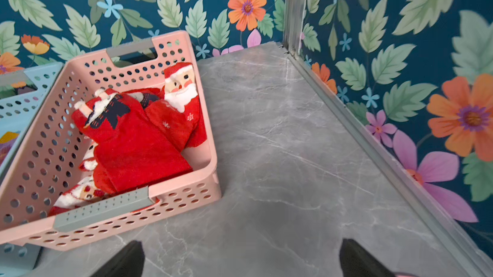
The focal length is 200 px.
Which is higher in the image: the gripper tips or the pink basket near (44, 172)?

the pink basket near (44, 172)

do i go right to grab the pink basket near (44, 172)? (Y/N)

N

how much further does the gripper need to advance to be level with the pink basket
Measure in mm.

133

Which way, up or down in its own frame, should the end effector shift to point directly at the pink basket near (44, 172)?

down

